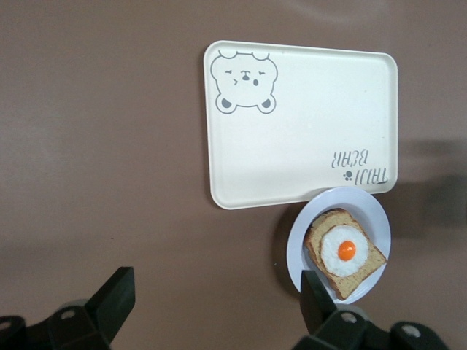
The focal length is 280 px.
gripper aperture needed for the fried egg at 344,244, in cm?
About 8.9 cm.
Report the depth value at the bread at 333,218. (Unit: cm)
Looks like 49.8 cm.
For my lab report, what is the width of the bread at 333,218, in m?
Around 0.144 m across.
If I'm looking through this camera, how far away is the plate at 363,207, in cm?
51.8 cm.
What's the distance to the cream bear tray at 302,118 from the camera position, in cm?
About 49.9 cm from the camera.
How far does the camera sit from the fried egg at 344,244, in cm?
49.0 cm or so.
